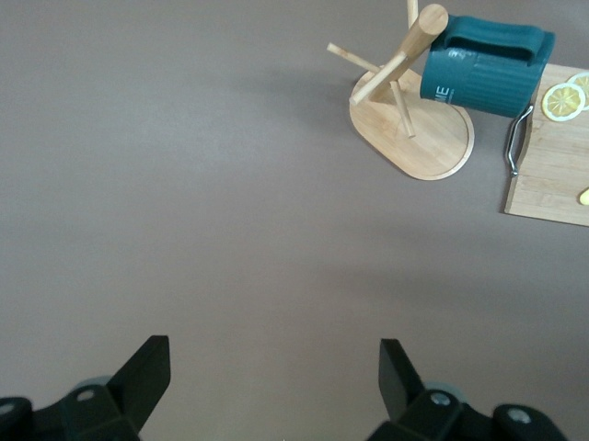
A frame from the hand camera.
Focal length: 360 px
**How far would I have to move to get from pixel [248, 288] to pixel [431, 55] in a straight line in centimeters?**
46.3

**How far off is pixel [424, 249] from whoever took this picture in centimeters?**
61.4

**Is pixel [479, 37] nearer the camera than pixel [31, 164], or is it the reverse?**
pixel [479, 37]

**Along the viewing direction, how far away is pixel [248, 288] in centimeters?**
63.7

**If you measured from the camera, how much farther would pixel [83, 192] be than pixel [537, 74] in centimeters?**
31.9

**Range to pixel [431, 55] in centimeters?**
32.9

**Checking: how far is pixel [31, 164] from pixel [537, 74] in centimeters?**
74.4

